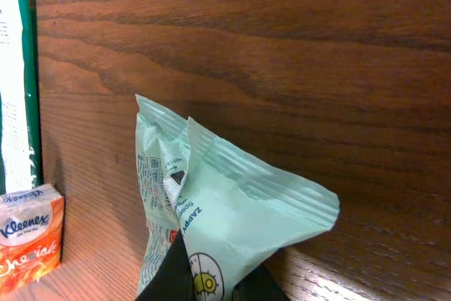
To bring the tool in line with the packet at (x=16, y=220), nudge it left.
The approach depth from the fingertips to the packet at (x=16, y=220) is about 0.07 m.
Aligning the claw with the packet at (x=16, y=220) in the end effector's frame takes 0.13 m left and 0.05 m down.
